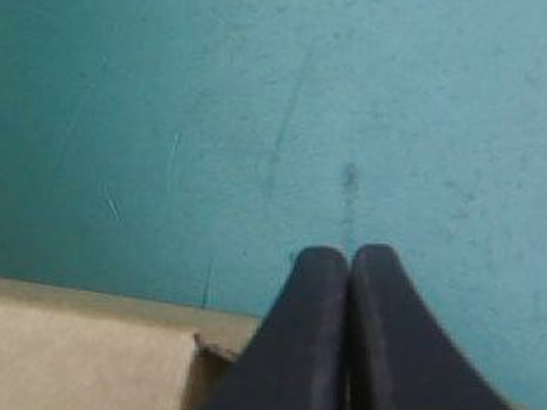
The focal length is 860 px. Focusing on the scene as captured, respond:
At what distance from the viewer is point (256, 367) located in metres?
0.090

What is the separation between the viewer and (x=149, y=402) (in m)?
0.142

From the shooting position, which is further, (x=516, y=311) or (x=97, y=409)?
(x=516, y=311)

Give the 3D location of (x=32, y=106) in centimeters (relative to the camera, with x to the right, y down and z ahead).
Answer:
(-9.9, -4.1, 36.4)

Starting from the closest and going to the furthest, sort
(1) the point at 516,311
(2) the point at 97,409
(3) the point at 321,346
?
1. (3) the point at 321,346
2. (2) the point at 97,409
3. (1) the point at 516,311

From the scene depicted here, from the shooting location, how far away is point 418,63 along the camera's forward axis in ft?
1.132

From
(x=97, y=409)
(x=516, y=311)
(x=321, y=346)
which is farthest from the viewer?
(x=516, y=311)

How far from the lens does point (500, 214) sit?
1.086ft

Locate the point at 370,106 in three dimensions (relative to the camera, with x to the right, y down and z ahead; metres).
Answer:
(0.039, -0.039, 0.345)

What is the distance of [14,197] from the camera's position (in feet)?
1.178

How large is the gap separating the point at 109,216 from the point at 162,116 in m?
0.045

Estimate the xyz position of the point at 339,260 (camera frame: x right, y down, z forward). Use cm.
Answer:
(0.9, 0.7, 11.6)

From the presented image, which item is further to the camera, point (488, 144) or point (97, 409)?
point (488, 144)

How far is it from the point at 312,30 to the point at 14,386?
0.782ft

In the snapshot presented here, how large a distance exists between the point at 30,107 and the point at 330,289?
0.285 metres

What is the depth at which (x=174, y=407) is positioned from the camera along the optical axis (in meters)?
0.142

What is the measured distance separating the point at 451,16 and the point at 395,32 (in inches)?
0.95

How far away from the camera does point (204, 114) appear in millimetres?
354

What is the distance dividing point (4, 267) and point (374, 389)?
0.949ft

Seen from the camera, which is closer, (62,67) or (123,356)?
(123,356)

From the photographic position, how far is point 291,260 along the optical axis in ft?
1.114

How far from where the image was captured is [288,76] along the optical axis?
35.2 centimetres
